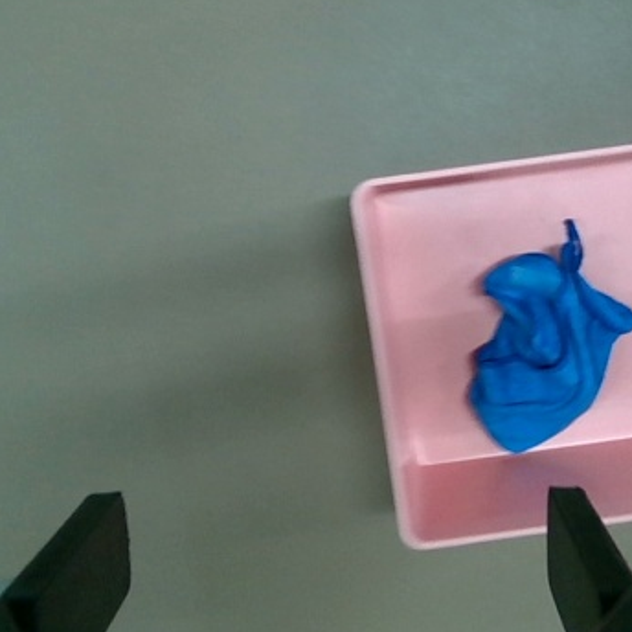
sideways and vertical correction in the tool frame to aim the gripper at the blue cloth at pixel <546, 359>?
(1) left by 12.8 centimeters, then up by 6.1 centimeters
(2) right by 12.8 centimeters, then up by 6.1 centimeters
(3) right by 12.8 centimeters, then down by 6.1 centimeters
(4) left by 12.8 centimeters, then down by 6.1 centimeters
3

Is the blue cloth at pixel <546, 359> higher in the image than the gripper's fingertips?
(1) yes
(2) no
1

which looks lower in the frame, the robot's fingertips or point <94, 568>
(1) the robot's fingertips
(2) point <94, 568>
2

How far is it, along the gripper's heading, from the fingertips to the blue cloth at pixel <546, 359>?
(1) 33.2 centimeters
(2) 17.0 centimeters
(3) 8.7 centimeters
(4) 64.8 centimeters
1

